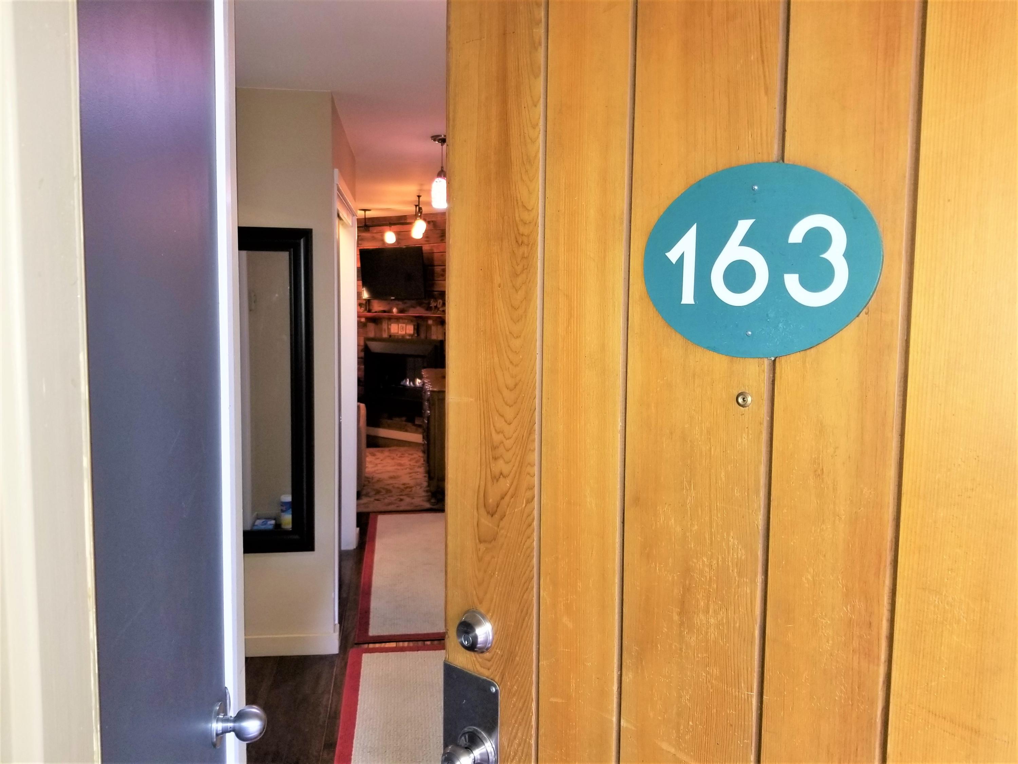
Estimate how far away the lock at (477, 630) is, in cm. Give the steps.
Edges: (475, 609), (475, 651)
Physical size ≈ 6.1 cm
Size in pixels = 651 − 609 = 42 px
Focal length ≈ 760 px
Distance = focal length × physical size ÷ size in pixels = 760 × 6.1 ÷ 42 = 110.4 cm
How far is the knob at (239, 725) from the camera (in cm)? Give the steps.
Edges: (211, 724), (266, 724)
Physical size ≈ 8.5 cm
Size in pixels = 266 − 211 = 55 px
Distance = focal length × physical size ÷ size in pixels = 760 × 8.5 ÷ 55 = 117.5 cm
